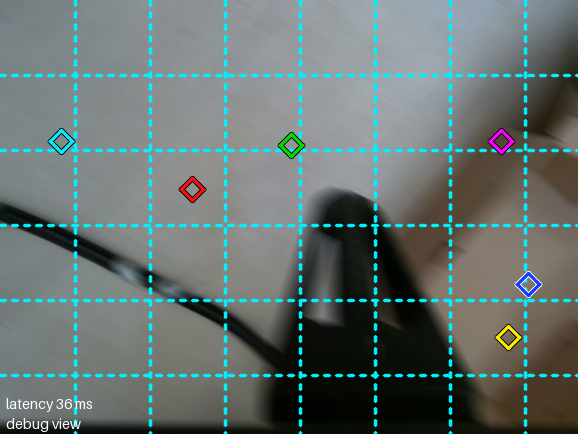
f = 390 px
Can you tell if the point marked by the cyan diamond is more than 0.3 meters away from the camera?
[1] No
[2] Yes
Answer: [2] Yes
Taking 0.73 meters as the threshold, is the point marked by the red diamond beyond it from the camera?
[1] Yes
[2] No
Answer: [2] No
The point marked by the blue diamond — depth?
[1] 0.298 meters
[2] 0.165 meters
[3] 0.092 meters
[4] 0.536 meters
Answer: [4] 0.536 meters
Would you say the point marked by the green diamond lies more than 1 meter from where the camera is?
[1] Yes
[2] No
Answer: [2] No
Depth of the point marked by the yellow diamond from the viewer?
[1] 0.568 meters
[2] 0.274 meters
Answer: [1] 0.568 meters
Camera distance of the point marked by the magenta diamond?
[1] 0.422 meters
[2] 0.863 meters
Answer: [1] 0.422 meters
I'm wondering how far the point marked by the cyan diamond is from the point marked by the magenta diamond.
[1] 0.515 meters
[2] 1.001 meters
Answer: [1] 0.515 meters
